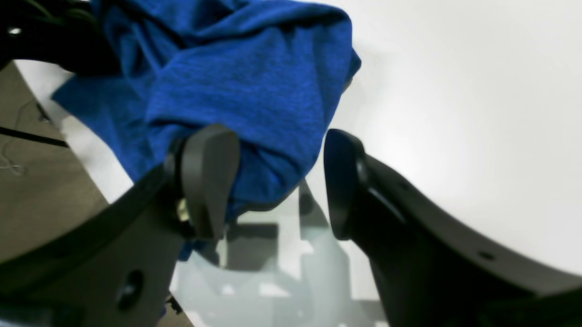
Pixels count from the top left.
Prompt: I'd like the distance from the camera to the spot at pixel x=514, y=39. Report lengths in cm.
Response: 17.5 centimeters

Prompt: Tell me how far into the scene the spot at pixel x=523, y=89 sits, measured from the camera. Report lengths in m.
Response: 0.171 meters

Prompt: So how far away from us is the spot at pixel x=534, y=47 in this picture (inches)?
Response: 6.8 inches

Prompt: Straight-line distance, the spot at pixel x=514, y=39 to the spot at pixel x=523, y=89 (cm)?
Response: 3.5 centimeters

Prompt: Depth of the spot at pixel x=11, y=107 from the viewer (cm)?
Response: 105.5 centimeters

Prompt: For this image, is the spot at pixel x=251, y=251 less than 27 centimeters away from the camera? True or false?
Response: true

